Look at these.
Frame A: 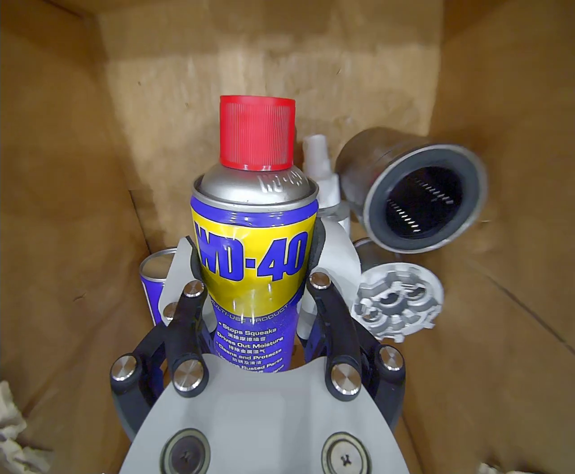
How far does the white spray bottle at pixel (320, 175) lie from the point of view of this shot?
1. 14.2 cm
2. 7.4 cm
1. 14.2 cm
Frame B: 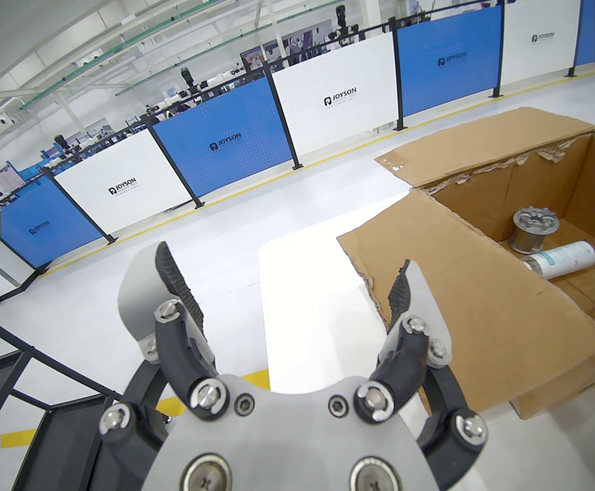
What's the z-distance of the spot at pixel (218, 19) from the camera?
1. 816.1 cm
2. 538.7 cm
2. 538.7 cm
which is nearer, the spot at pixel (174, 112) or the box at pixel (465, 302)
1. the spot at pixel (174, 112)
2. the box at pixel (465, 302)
2. the box at pixel (465, 302)
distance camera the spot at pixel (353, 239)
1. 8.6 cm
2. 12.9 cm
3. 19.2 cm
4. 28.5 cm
4. 28.5 cm
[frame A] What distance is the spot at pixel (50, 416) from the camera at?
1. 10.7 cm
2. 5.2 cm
1. 10.7 cm
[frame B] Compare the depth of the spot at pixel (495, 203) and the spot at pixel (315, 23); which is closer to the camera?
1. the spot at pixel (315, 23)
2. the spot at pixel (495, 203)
2. the spot at pixel (495, 203)
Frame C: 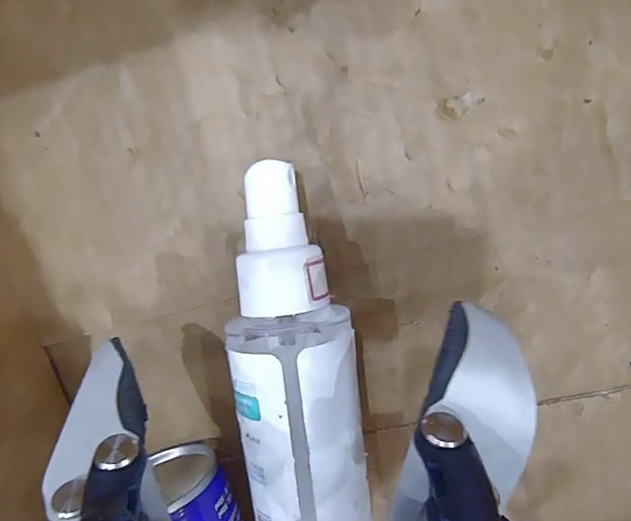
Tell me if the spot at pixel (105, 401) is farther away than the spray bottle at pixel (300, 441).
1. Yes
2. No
2. No
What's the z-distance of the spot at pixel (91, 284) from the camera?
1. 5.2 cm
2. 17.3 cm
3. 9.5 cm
2. 17.3 cm
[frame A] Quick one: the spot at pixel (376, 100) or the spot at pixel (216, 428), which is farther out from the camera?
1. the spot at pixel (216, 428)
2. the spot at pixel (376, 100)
2. the spot at pixel (376, 100)
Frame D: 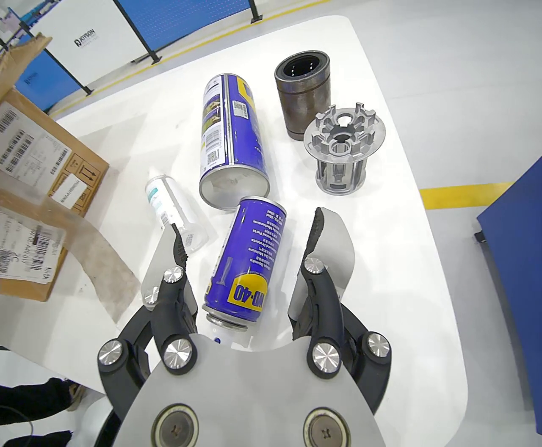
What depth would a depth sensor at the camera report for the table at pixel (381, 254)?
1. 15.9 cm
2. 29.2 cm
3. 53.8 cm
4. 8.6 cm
1. 15.9 cm
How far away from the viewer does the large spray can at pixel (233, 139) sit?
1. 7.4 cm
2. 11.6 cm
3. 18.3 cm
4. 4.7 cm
3. 18.3 cm
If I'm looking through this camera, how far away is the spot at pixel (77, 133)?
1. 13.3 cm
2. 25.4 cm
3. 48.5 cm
3. 48.5 cm
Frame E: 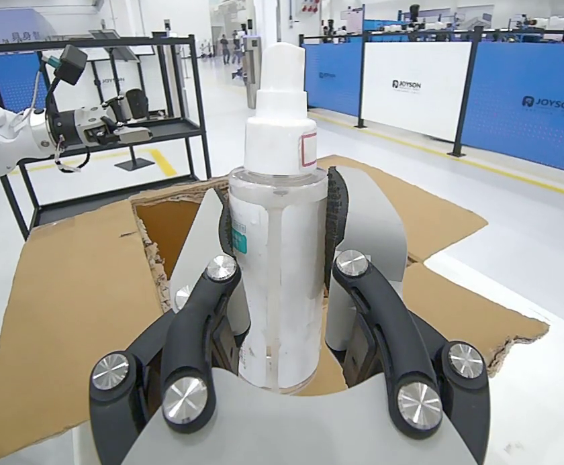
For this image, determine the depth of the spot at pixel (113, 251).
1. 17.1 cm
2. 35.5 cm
2. 35.5 cm
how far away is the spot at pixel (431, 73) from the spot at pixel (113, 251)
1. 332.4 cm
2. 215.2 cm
1. 332.4 cm
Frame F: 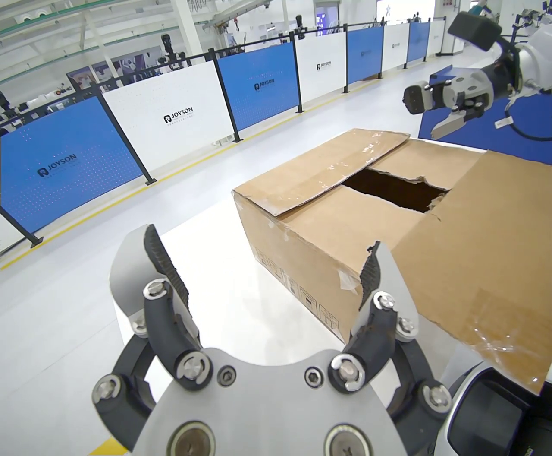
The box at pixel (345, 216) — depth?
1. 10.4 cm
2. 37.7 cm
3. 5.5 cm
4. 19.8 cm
4. 19.8 cm
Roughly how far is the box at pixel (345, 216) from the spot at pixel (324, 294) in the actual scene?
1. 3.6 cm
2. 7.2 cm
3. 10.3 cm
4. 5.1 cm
3. 10.3 cm
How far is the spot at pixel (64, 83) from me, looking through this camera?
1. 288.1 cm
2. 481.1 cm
2. 481.1 cm
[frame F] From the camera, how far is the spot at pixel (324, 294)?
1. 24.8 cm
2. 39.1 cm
1. 24.8 cm
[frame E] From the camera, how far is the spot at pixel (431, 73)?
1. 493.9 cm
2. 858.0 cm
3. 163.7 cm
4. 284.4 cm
4. 284.4 cm
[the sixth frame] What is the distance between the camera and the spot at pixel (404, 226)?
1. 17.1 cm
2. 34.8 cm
1. 17.1 cm
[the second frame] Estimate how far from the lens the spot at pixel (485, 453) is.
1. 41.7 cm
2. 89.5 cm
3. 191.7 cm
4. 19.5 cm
4. 19.5 cm
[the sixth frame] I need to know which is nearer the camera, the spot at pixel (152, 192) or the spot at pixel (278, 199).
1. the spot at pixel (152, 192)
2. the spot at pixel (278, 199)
2. the spot at pixel (278, 199)
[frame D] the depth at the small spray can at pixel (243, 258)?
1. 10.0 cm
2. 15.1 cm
2. 15.1 cm
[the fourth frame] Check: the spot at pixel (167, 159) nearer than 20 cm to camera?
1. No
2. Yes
1. No
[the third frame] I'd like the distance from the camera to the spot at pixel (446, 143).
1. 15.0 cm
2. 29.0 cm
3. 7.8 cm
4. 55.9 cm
1. 15.0 cm
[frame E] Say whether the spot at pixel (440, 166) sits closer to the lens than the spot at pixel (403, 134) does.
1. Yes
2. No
1. Yes
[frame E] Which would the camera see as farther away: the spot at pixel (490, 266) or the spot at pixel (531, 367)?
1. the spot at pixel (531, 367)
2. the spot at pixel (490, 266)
2. the spot at pixel (490, 266)
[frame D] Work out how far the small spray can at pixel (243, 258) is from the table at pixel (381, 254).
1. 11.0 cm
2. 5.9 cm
1. 11.0 cm
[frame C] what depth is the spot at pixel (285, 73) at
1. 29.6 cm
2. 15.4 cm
2. 15.4 cm
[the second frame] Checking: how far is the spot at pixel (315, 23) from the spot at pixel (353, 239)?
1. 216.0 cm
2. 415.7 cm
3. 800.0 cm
3. 800.0 cm
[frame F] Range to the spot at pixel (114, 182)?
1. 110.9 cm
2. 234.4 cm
2. 234.4 cm
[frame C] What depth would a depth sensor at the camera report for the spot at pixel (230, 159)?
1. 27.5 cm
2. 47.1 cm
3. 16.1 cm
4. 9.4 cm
3. 16.1 cm
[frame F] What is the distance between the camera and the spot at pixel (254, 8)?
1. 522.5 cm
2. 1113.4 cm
1. 522.5 cm
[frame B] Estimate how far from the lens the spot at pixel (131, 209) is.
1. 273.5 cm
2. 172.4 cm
1. 273.5 cm
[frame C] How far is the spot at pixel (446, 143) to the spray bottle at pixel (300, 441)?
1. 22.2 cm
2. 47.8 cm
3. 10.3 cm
3. 10.3 cm
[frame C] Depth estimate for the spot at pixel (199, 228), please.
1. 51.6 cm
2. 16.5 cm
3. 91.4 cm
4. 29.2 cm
2. 16.5 cm
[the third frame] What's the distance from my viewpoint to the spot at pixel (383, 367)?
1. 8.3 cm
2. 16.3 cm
2. 16.3 cm
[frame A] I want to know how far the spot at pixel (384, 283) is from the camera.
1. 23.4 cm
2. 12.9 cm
2. 12.9 cm
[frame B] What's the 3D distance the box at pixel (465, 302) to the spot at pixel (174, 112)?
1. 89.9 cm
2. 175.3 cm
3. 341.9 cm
3. 341.9 cm
